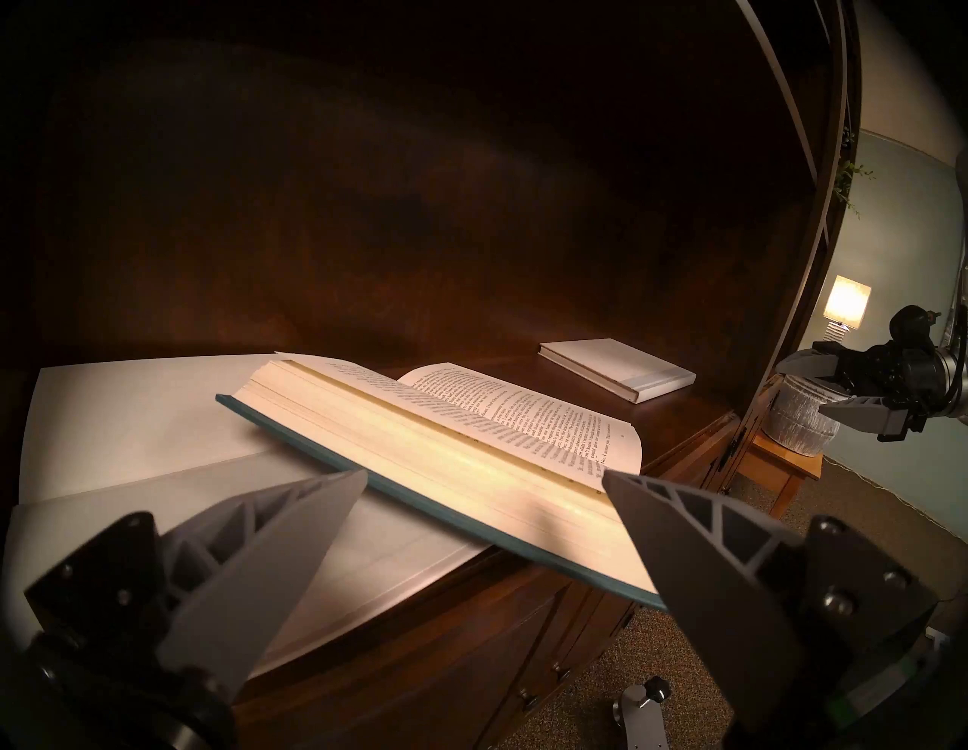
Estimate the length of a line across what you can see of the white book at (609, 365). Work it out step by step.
Real span ≈ 21.0 cm
Edge pixels: (555, 342), (671, 391)
Apparent span = √((671 - 555)² + (391 - 342)²) = 126 px
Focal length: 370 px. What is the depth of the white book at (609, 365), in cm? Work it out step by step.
Depth = focal length · real span / apparent span = 370 · 21.0 / 126 = 61.7 cm
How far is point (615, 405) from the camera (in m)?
0.50
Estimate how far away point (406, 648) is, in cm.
17.5
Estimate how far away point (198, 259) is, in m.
0.28
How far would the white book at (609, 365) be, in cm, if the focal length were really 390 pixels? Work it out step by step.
Depth = focal length · real span / apparent span = 390 · 21.0 / 126 = 65.0 cm
